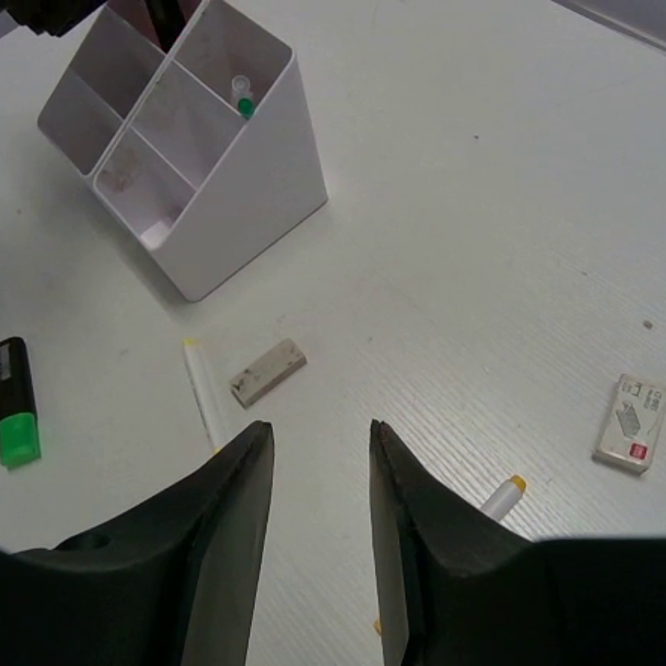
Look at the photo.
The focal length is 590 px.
Only counting the approach direction, the white four-compartment organizer box at column 202, row 217 is forward of the fingertip plane by twenty-five centimetres.
Along the tool axis, the pale beige eraser block at column 282, row 360 sits beyond the tool tip by eighteen centimetres.
The forward distance from the fingertips along the tool axis to the green-capped highlighter at column 18, row 440 is fourteen centimetres.
To line up with the white four-compartment organizer box at column 202, row 217, the gripper must shift left.
With respect to the fingers, the pale beige eraser block at column 282, row 360 is located on the left.
